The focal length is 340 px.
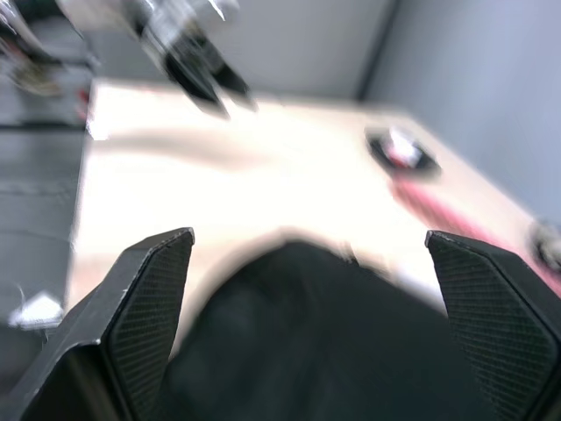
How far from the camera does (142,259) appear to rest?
75 millimetres

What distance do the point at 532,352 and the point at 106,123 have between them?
24.63 inches

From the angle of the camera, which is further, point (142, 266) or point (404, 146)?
point (404, 146)

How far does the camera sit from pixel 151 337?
0.236 ft

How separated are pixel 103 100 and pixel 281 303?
538 mm

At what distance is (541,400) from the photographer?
61 mm

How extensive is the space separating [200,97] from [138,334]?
0.36 meters

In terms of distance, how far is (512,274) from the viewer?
2.80 inches

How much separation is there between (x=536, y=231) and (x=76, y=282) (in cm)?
71.0

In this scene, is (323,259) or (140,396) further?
(323,259)

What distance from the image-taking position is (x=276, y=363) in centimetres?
26.1

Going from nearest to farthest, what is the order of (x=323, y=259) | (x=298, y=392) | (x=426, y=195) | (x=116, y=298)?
(x=116, y=298), (x=298, y=392), (x=323, y=259), (x=426, y=195)

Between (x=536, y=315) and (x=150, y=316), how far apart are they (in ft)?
0.25

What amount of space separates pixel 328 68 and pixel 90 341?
89.8 centimetres

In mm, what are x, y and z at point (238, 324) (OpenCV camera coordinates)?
(-34, 95, 279)

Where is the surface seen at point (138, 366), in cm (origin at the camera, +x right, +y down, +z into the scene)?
(-2.8, 3.1, 6.6)

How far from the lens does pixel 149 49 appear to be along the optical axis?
0.38 m

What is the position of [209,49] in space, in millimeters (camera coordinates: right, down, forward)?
(-84, -190, 410)

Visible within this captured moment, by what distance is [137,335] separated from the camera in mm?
66

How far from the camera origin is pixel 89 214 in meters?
0.39

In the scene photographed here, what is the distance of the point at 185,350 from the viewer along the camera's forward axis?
0.852 ft

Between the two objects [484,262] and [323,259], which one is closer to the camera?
[484,262]

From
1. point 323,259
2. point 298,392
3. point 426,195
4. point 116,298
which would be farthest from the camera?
point 426,195
